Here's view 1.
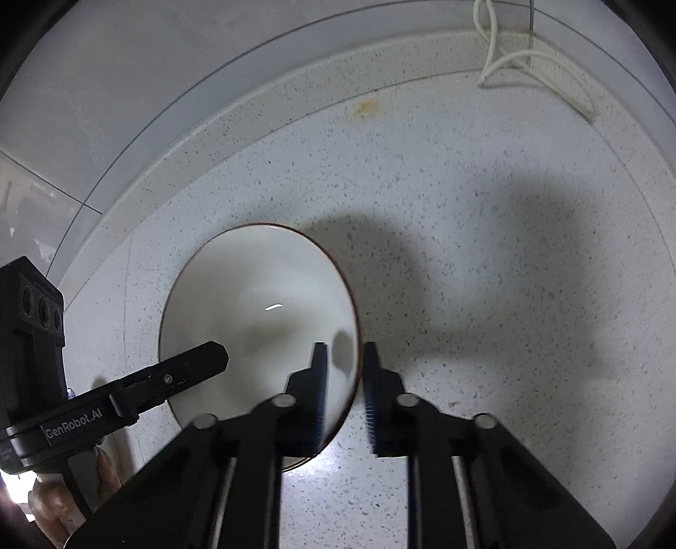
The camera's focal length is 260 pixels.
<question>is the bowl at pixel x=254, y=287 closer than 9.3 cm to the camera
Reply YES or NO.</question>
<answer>NO</answer>
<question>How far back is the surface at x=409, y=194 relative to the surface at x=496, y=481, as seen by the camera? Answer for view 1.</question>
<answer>around 12.2 cm</answer>
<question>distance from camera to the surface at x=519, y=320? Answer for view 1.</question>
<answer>around 12.2 cm</answer>
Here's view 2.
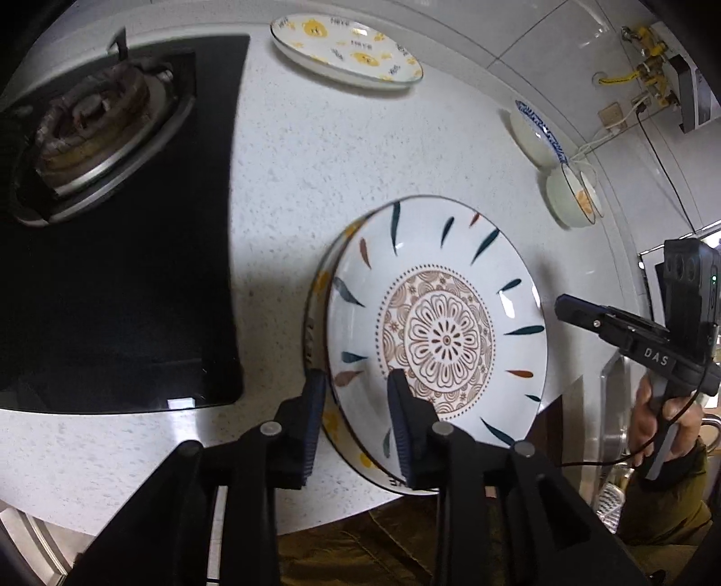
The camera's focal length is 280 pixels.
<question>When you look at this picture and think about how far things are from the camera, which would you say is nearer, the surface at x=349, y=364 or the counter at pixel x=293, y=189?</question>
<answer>the surface at x=349, y=364</answer>
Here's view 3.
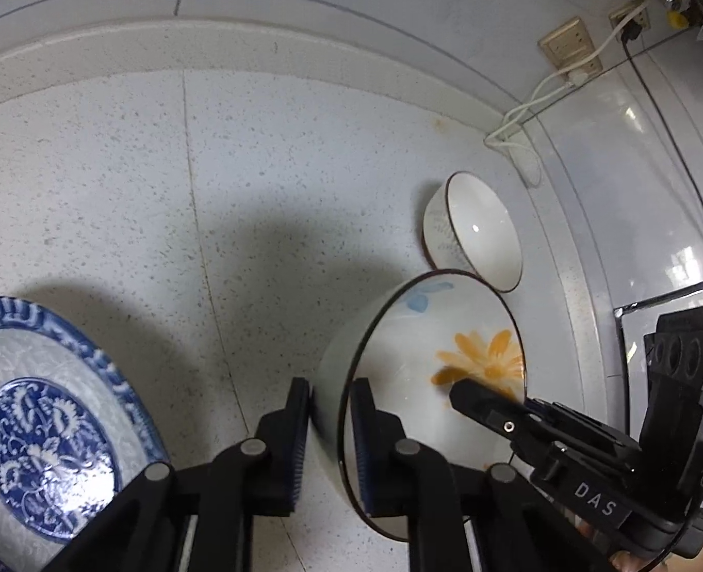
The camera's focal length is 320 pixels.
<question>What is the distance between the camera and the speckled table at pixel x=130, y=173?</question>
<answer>around 16.0 cm</answer>
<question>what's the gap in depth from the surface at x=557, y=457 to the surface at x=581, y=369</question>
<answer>around 33.6 cm</answer>
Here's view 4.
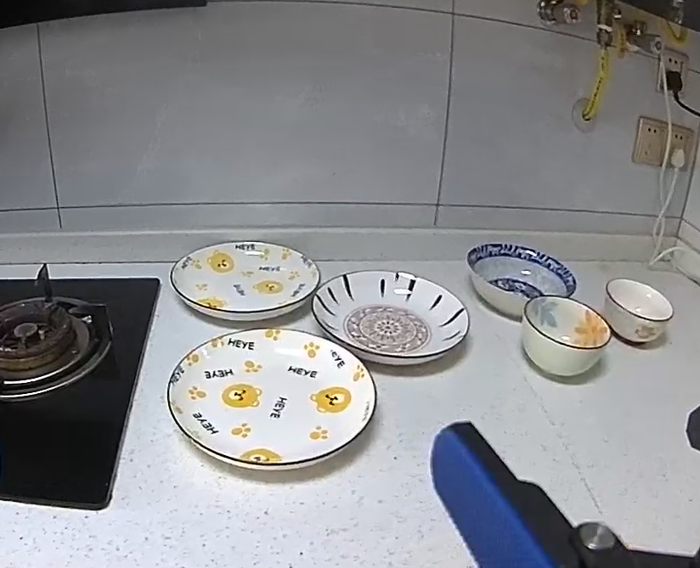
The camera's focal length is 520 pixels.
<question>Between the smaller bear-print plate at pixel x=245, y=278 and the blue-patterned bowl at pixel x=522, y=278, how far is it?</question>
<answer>around 42.6 cm</answer>
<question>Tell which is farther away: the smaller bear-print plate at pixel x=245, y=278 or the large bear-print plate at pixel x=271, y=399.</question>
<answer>the smaller bear-print plate</answer>
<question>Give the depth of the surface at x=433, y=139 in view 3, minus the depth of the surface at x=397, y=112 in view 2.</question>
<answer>9.6 cm</answer>
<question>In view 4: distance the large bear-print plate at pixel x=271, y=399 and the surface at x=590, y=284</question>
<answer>around 61.3 cm</answer>
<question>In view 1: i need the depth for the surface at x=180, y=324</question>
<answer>around 14.1 cm</answer>
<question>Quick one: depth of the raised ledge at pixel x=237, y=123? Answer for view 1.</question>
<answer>around 20.4 cm</answer>
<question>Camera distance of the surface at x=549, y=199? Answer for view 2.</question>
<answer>around 35.9 cm</answer>
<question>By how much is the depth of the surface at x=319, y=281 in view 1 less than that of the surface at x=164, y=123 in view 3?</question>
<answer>4.7 cm</answer>
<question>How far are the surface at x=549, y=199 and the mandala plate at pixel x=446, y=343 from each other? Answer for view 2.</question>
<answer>around 36.7 cm</answer>
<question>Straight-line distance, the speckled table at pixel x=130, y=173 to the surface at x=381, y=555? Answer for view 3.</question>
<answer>around 32.6 cm</answer>
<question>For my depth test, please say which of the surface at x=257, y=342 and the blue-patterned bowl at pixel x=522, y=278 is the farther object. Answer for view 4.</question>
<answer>the blue-patterned bowl at pixel x=522, y=278</answer>
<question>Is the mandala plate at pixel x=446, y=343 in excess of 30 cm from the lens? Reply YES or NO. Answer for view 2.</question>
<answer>NO</answer>
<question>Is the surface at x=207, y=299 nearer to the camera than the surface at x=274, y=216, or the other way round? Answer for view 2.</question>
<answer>the surface at x=207, y=299</answer>
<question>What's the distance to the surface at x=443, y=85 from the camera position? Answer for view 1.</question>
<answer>around 18.4 cm</answer>
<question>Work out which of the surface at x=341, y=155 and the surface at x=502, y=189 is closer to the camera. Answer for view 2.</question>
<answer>the surface at x=341, y=155</answer>
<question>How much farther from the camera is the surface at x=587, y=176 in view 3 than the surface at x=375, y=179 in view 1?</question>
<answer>22.9 cm</answer>
